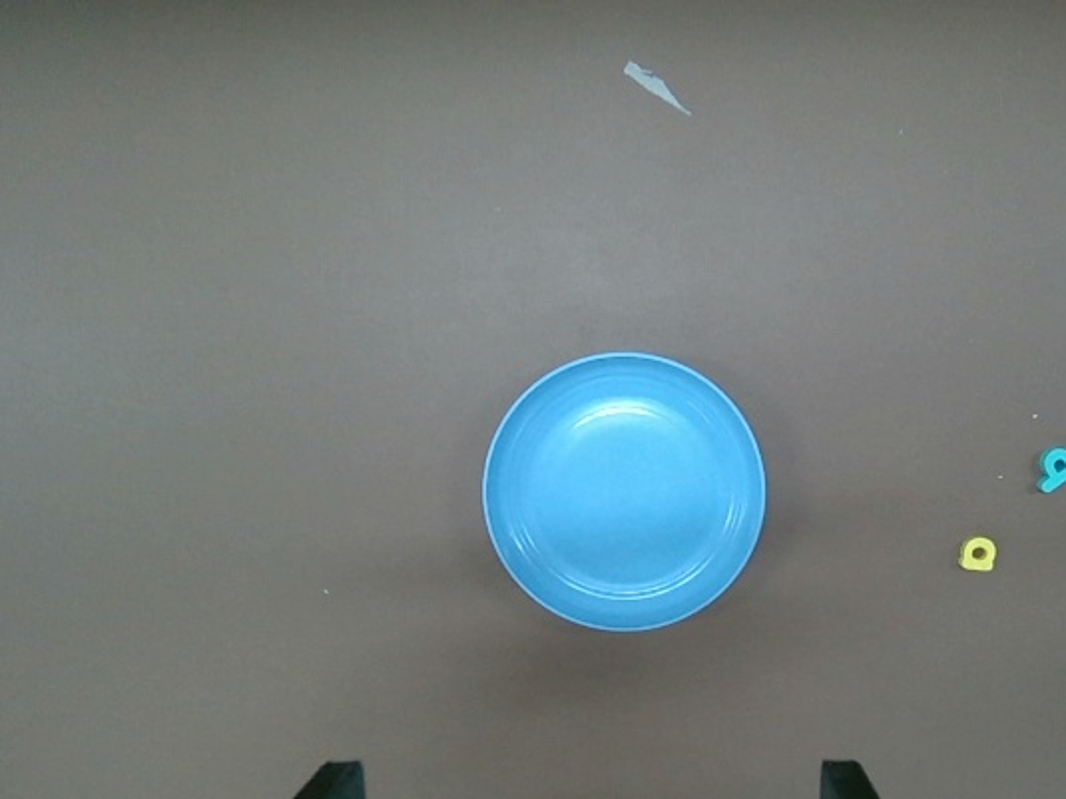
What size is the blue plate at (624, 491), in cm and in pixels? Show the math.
Actual span ~ 19.8 cm
Opposite edges: (483, 492), (766, 492)
Span in pixels = 766 - 483 = 283 px
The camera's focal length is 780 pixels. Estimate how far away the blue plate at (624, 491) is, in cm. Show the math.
Depth = focal length * actual span / span in pixels = 780 * 19.8 / 283 = 54.6 cm
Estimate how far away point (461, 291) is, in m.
0.54
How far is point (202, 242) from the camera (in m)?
0.53
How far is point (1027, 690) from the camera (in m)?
0.60
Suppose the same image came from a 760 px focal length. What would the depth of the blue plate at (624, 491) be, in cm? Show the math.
Depth = focal length * actual span / span in pixels = 760 * 19.8 / 283 = 53.2 cm
